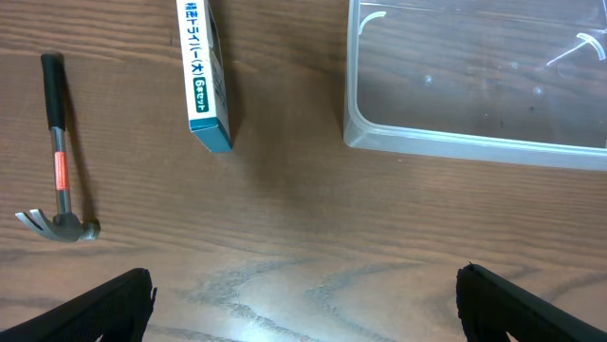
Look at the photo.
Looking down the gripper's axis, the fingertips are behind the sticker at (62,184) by 6.2 in.
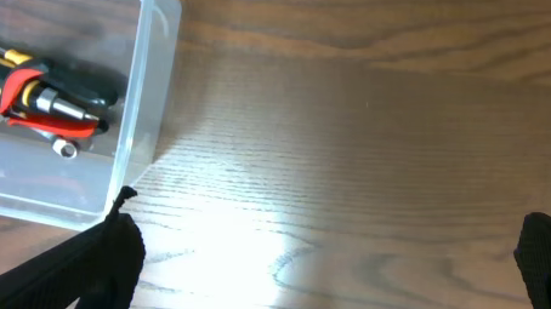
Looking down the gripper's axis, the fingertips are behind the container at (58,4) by 10.8 in.
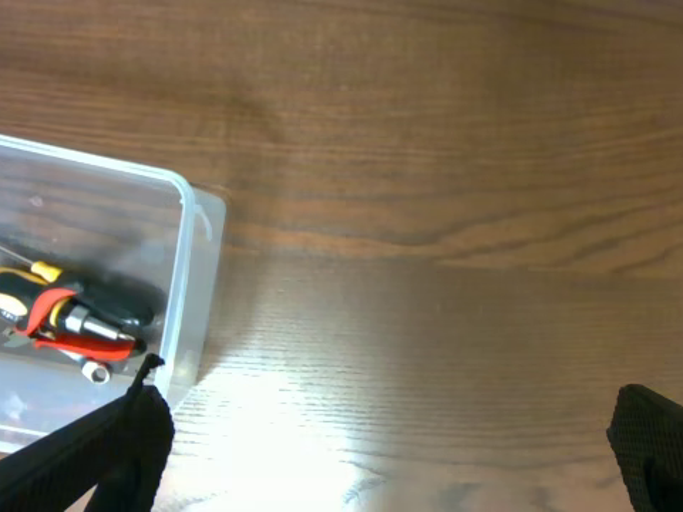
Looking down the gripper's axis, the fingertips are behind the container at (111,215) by 10.7 in.
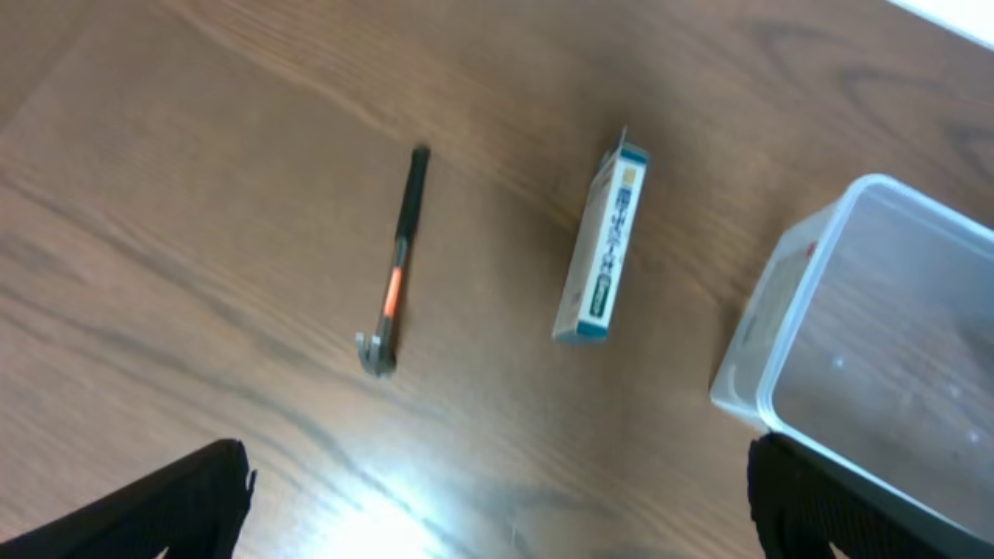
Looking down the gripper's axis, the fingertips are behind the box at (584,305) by 8.5 in.
